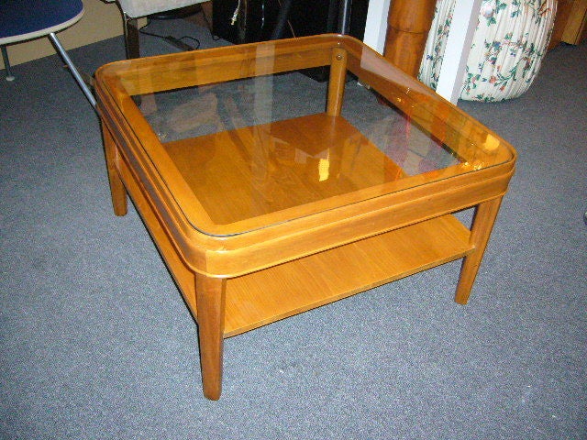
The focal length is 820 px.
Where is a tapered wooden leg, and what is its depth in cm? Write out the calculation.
Position in the image: (211, 331)
Edge pixels: (209, 277), (213, 400)
Size in the image = sqrt((213 - 209)^2 + (400 - 277)^2) = 123 px
Physical size ≈ 25.3 cm
Distance from the camera = focal length * physical size / size in the image = 820 * 25.3 / 123 = 168.7 cm
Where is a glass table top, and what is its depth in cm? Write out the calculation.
Position in the image: (293, 131)
Edge pixels: (127, 120), (513, 153)
Size in the image = sqrt((513 - 127)^2 + (153 - 120)^2) = 387 px
Physical size ≈ 98.5 cm
Distance from the camera = focal length * physical size / size in the image = 820 * 98.5 / 387 = 208.7 cm
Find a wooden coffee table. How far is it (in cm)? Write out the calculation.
Position in the image: (294, 178)
Edge pixels: (107, 159), (500, 196)
Size in the image = sqrt((500 - 107)^2 + (196 - 159)^2) = 395 px
Physical size ≈ 94.5 cm
Distance from the camera = focal length * physical size / size in the image = 820 * 94.5 / 395 = 196.2 cm
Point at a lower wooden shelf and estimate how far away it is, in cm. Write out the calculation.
Position in the image: (341, 273)
Edge pixels: (226, 312), (468, 231)
Size in the image = sqrt((468 - 226)^2 + (312 - 231)^2) = 255 px
Physical size ≈ 59.5 cm
Distance from the camera = focal length * physical size / size in the image = 820 * 59.5 / 255 = 191.3 cm
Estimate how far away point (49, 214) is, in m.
2.30
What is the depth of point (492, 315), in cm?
209.2
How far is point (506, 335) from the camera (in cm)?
204.2
